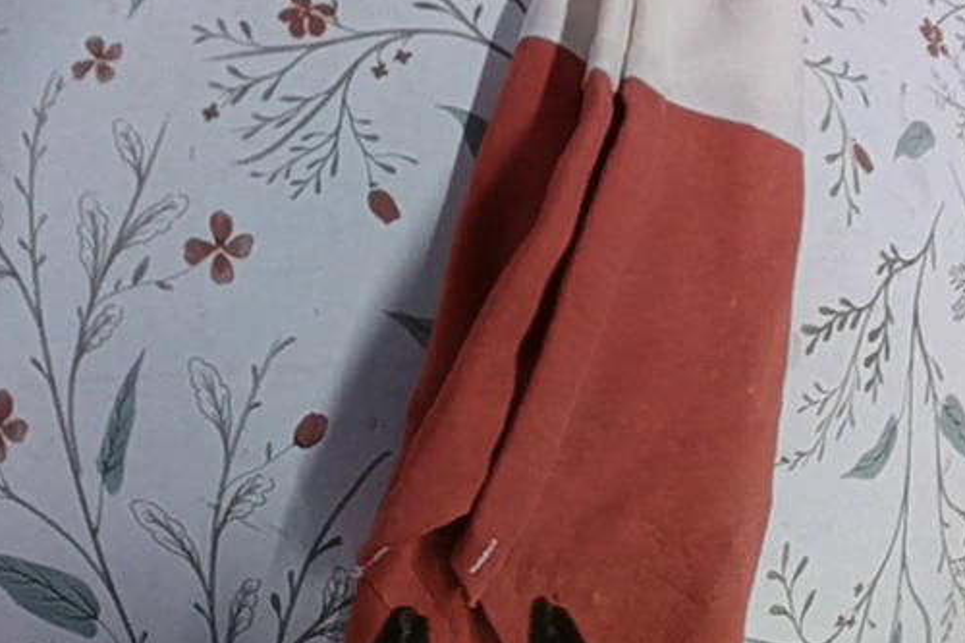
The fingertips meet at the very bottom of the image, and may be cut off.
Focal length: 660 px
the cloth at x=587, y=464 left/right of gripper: right
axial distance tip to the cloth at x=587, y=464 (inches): 1.4
